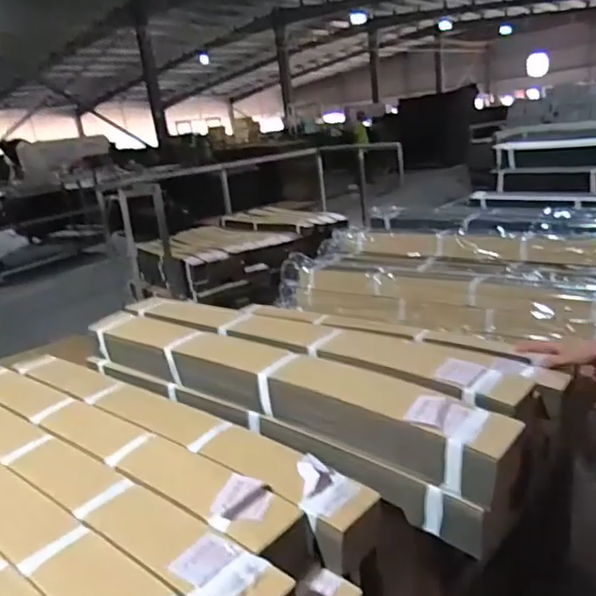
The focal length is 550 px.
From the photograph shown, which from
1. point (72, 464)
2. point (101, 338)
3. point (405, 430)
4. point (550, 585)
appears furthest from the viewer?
point (550, 585)

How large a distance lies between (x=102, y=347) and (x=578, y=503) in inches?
61.35

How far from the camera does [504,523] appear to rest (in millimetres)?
1205

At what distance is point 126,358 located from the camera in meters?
1.294

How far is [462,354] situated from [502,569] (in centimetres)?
75.4

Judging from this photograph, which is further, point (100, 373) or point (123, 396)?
point (100, 373)

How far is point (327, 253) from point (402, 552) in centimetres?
128.6

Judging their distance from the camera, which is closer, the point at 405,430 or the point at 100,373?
the point at 405,430

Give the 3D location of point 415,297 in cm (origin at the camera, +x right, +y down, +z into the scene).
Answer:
(34.8, -0.1, 162.6)

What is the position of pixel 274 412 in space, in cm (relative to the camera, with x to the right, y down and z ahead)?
(-4.0, 19.6, 93.7)

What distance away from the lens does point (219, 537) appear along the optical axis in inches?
26.76

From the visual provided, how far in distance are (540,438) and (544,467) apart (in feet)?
0.347

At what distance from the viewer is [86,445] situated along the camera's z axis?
38.94 inches

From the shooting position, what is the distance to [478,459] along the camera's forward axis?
69.2 centimetres

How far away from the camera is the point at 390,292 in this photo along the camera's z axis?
65.37 inches

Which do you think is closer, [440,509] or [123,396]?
[440,509]

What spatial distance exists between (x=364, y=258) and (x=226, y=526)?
1.316m

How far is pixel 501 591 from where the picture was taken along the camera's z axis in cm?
154.9

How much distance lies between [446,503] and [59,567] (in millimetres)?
493

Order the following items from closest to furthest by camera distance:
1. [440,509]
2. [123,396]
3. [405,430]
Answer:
[440,509], [405,430], [123,396]

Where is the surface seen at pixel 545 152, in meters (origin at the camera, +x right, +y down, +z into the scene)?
(1.133, -0.665, 2.507)

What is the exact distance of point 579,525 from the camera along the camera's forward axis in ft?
5.729

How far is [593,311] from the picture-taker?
1.319 metres
